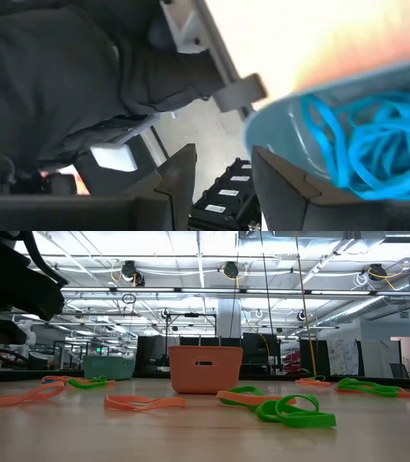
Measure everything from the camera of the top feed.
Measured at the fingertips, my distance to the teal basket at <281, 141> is 8.0 centimetres.
